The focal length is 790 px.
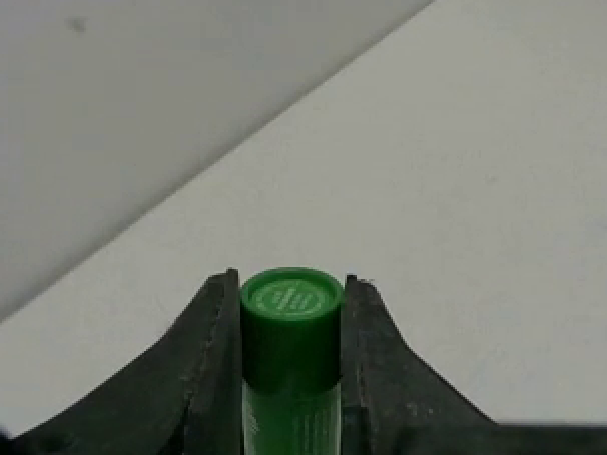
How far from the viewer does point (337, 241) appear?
44.5 cm

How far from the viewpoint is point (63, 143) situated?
41.8 centimetres

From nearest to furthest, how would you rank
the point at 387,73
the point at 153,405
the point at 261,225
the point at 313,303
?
the point at 153,405
the point at 313,303
the point at 261,225
the point at 387,73

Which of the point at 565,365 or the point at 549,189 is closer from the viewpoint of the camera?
the point at 565,365

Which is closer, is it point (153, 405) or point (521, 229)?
point (153, 405)

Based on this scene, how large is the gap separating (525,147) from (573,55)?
88 millimetres

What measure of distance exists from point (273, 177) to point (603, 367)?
219 mm

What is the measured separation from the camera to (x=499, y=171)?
45.6cm

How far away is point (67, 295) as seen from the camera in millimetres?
454

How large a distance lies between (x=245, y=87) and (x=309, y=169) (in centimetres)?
6.5

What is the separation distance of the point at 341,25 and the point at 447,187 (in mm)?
136

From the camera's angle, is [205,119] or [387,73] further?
[387,73]

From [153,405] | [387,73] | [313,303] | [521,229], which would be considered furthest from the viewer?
[387,73]

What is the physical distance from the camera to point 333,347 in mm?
107

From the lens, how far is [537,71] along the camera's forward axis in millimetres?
500

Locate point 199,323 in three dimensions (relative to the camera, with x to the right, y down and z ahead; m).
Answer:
(-0.015, 0.014, 0.115)

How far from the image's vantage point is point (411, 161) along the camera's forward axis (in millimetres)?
472

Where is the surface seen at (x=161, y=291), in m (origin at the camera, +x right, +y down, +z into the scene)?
(-0.079, 0.036, 0.445)

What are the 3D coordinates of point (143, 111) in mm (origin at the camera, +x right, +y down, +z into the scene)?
(-90, -65, 442)

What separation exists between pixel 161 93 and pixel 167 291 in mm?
111

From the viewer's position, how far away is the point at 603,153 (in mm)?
450

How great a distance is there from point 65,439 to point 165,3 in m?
0.367

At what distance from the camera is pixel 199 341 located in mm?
110
